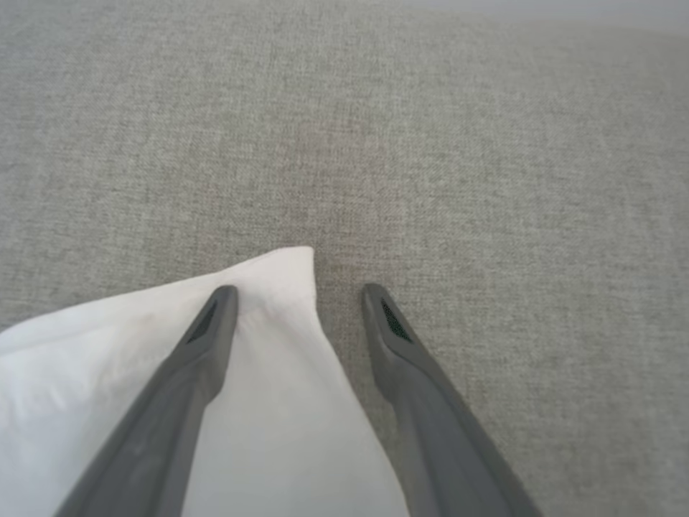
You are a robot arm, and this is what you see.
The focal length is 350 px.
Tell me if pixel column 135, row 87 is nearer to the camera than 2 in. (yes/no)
no

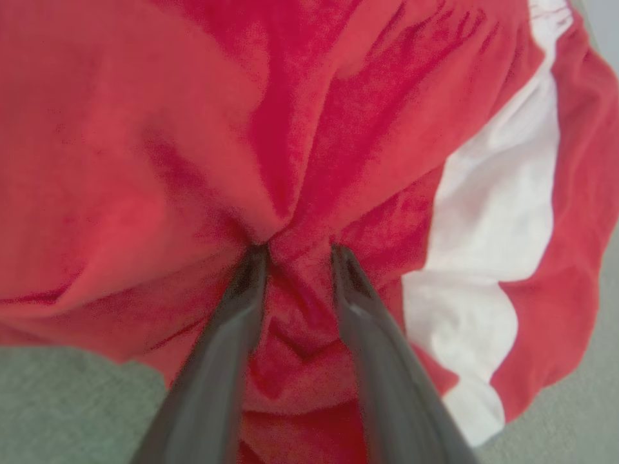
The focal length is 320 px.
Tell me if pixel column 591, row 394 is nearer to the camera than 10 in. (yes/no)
yes

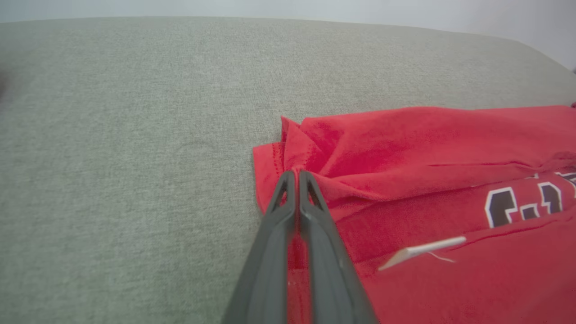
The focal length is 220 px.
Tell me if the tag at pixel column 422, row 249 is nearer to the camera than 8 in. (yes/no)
yes

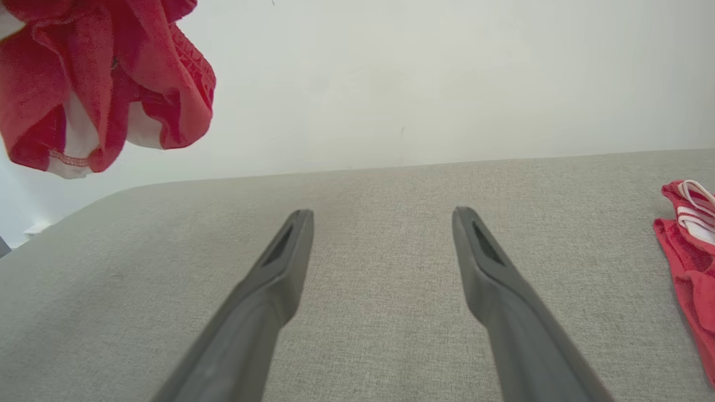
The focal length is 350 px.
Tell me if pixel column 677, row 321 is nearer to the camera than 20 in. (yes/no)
yes

